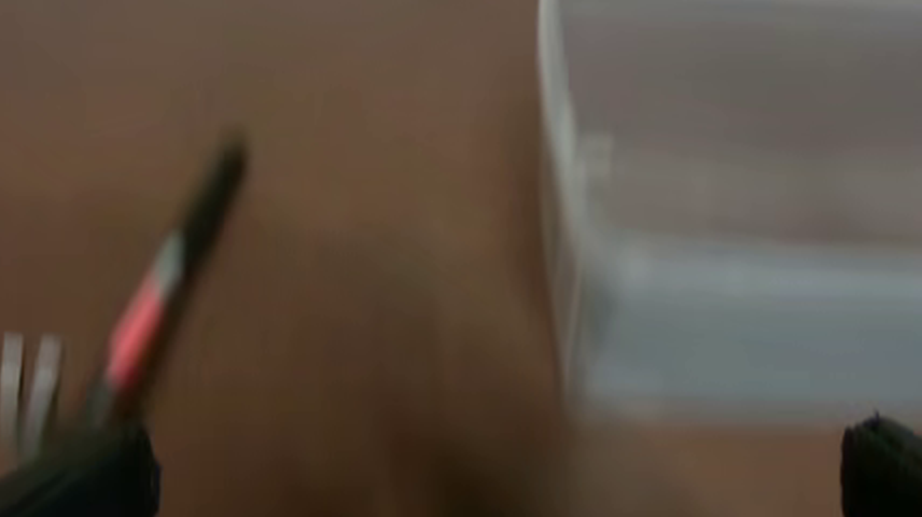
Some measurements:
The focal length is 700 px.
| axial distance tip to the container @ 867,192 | 26.1 centimetres |
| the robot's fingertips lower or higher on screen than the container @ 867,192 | lower |
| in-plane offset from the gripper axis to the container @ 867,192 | 19.1 centimetres right, 8.4 centimetres down |
